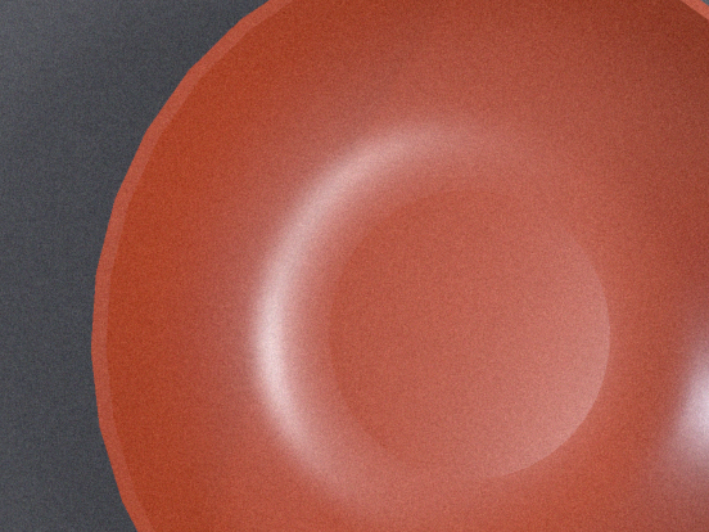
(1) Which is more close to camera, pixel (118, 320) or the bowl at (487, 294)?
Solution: pixel (118, 320)
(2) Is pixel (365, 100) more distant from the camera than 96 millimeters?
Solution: yes
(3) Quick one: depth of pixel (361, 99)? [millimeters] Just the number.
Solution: 238
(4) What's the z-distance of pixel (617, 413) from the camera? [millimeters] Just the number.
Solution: 251
